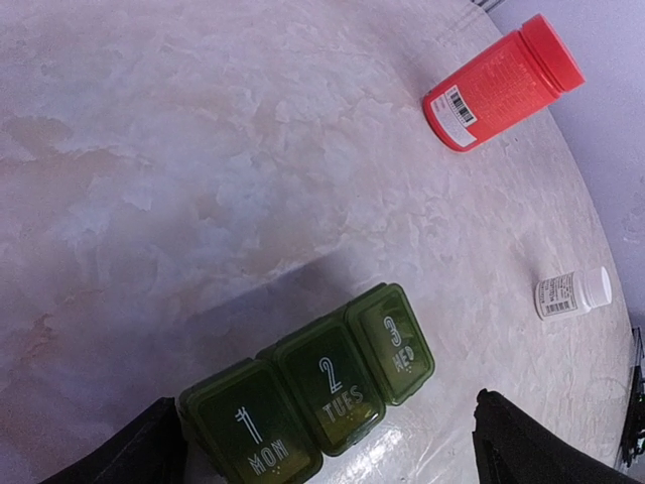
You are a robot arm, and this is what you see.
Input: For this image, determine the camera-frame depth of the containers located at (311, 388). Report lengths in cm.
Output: Around 10.0 cm.
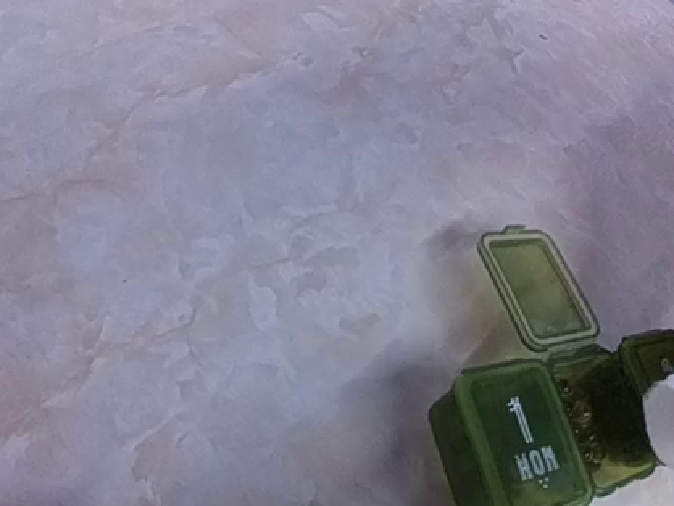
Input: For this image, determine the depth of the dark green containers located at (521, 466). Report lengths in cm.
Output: Around 11.8 cm.
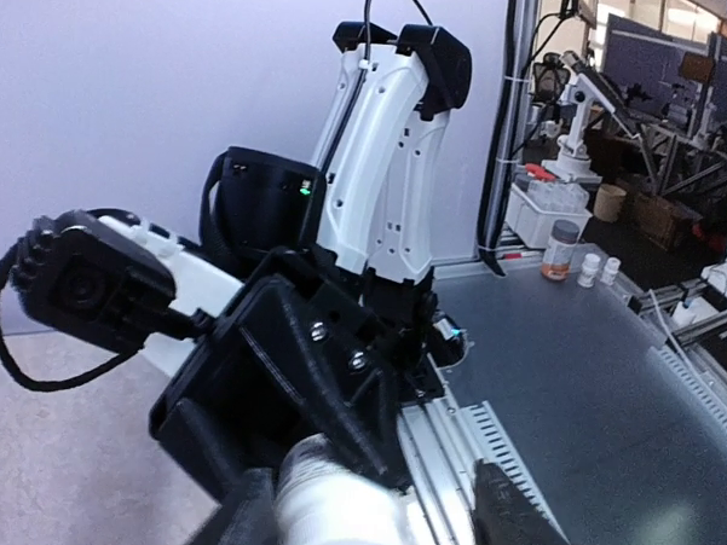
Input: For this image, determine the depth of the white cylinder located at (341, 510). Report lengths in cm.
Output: Around 8.1 cm.
